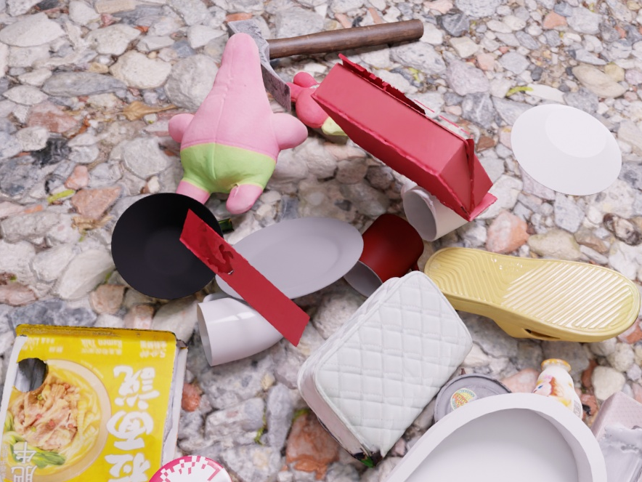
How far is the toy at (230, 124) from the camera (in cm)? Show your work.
Opposite edges: (245, 34), (232, 214)
Real size ~ 23.0 cm
Size in pixels = sqrt((245 - 232)**2 + (214 - 34)**2) = 180 px
Focal length ~ 670 px
Depth = focal length * real size / size in pixels = 670 * 23.0 / 180 = 85.6 cm
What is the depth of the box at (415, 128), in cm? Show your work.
Opposite edges: (323, 80), (495, 201)
Real size ~ 27.0 cm
Size in pixels = sqrt((495 - 323)**2 + (201 - 80)**2) = 210 px
Depth = focal length * real size / size in pixels = 670 * 27.0 / 210 = 86.1 cm
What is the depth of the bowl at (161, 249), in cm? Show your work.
Opposite edges: (111, 236), (222, 236)
Real size ~ 13.2 cm
Size in pixels = 222 - 111 = 111 px
Depth = focal length * real size / size in pixels = 670 * 13.2 / 111 = 79.7 cm
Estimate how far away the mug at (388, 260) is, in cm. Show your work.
Opposite edges: (413, 227), (352, 287)
Real size ~ 10.6 cm
Size in pixels = sqrt((413 - 352)**2 + (287 - 227)**2) = 86 px
Depth = focal length * real size / size in pixels = 670 * 10.6 / 86 = 82.6 cm
